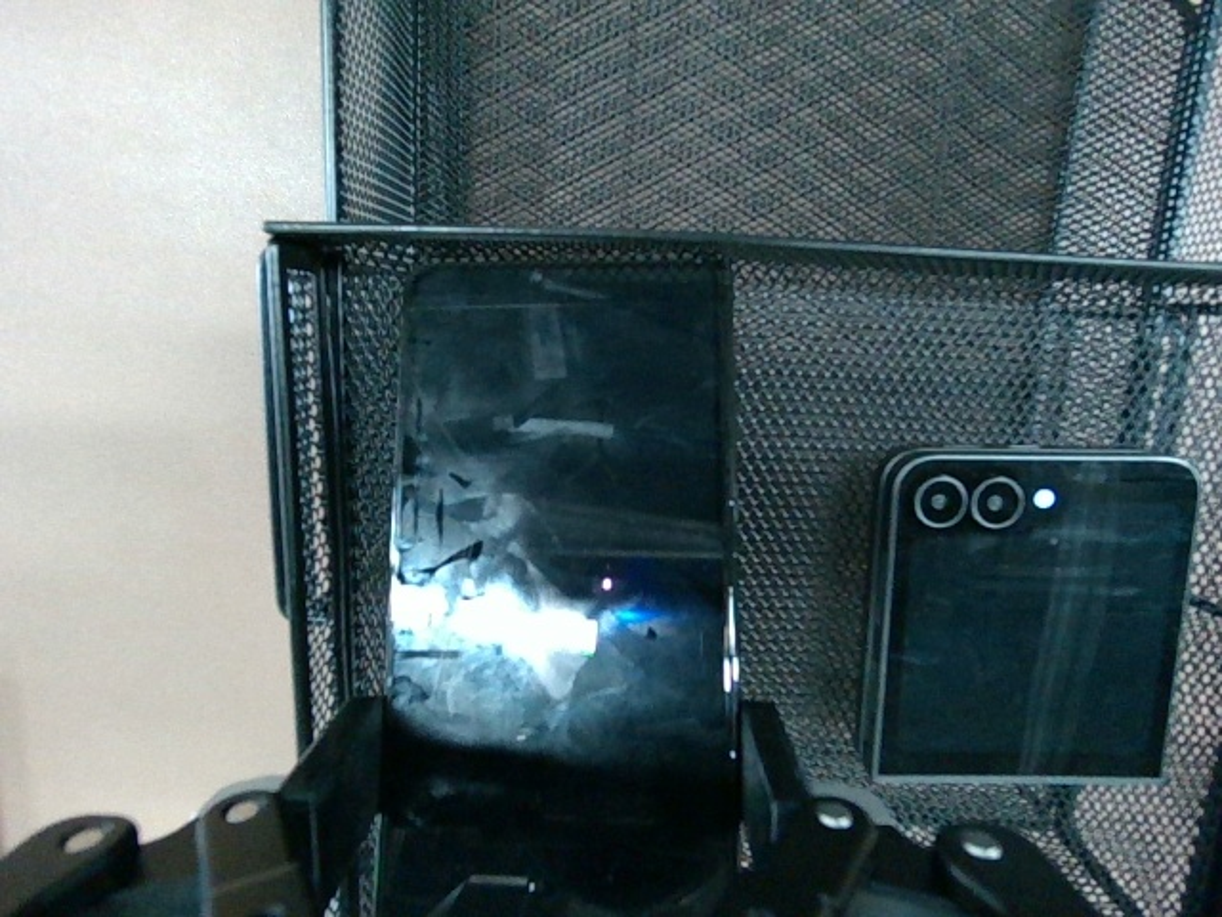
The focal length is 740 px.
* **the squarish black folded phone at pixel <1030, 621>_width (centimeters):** 7.3
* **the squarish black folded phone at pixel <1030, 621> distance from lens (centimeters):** 17.4
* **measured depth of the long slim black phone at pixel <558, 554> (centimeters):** 15.1
